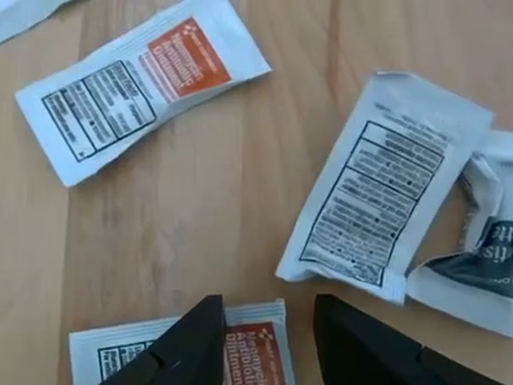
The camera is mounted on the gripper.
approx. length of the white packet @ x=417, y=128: 5 centimetres.
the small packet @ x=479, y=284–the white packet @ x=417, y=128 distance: 4 centimetres.
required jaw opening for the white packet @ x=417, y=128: 3 centimetres.
